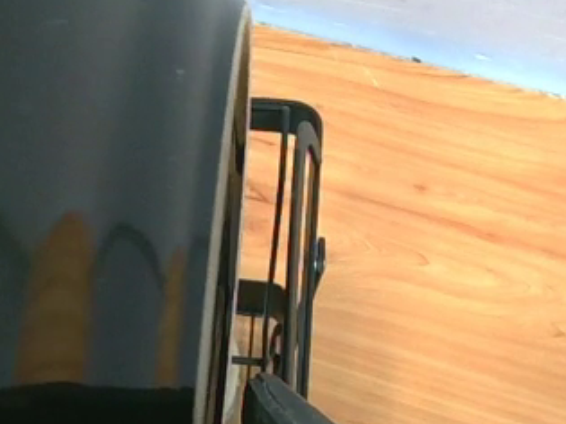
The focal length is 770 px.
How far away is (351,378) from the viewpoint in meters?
0.48

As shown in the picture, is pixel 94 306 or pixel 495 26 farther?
pixel 495 26

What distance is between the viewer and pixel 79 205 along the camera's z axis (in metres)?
0.10

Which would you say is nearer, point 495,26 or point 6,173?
point 6,173

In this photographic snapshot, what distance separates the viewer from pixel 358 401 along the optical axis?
18.61 inches

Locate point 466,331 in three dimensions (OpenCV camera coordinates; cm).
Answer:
(11.0, 7.5, 50.0)

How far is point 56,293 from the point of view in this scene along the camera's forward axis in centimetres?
9.8

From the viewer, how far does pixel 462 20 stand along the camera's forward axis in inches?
22.18

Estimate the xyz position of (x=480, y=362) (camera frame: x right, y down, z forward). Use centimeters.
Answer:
(11.7, 9.2, 49.1)

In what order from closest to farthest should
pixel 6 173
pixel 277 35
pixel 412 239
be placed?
pixel 6 173
pixel 412 239
pixel 277 35

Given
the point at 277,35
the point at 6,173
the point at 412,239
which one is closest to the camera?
the point at 6,173

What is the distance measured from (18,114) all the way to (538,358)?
45.4 centimetres

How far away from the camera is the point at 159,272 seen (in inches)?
4.64

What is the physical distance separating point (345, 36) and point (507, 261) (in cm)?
19.8

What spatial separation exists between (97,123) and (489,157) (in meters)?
0.48

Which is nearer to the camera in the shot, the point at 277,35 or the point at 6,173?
the point at 6,173

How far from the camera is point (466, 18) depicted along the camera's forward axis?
0.56m

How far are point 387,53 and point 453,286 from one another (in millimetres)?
183

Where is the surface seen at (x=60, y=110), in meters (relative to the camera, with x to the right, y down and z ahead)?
(-0.029, -0.013, 0.100)

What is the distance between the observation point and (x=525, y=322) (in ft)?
1.66

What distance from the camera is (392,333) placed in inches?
19.46

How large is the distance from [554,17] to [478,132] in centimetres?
8.2

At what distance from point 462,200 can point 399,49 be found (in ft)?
0.41
